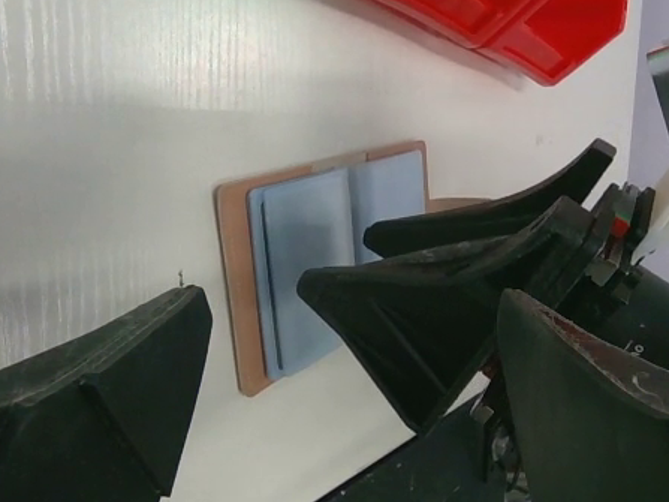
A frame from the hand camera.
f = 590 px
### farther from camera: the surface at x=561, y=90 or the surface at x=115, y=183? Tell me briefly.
Farther: the surface at x=561, y=90

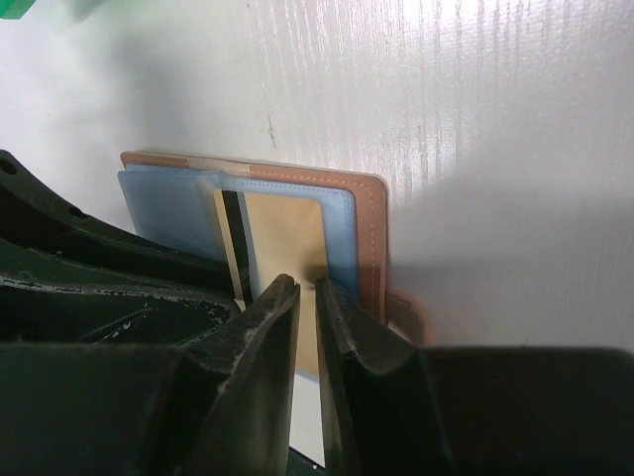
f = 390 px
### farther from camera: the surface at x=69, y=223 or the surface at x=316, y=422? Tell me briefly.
Farther: the surface at x=316, y=422

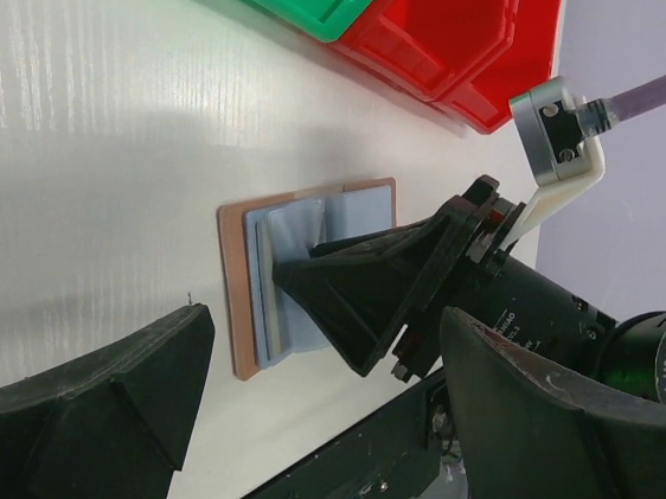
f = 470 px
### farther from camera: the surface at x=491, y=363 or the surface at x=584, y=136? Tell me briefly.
Farther: the surface at x=584, y=136

